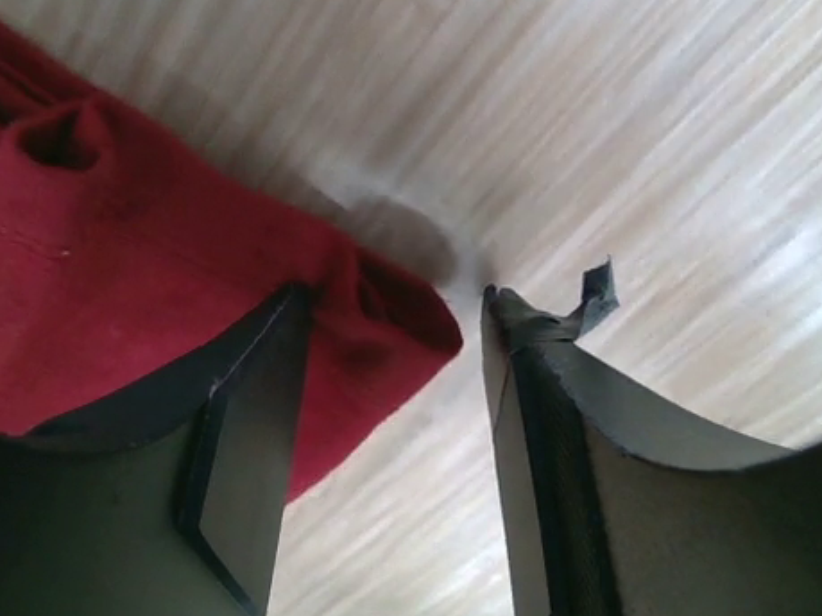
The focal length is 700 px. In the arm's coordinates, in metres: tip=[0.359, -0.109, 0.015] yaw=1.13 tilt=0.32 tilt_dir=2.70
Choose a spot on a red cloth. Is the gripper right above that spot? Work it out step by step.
Red cloth: at (33, 249)
Going straight down, the gripper lands at: (390, 307)
Gap right in the image: about -0.066 m
Gap up in the image: about 0.021 m
Image right, in the arm's axes = (cos(yaw), sin(yaw)) = (cos(1.13), sin(1.13)) = (0.427, 0.904)
Image up, in the arm's axes = (-sin(yaw), cos(yaw)) = (-0.904, 0.427)
Move = gap right * image right + gap up * image up = -0.066 * (0.427, 0.904) + 0.021 * (-0.904, 0.427) = (-0.047, -0.051) m
New position = tip + move = (0.359, -0.109) + (-0.047, -0.051) = (0.312, -0.160) m
Distance to move = sqrt((-0.047)^2 + (-0.051)^2) = 0.069 m
Lined up (within 0.02 m)? 0.069 >= 0.02, so no
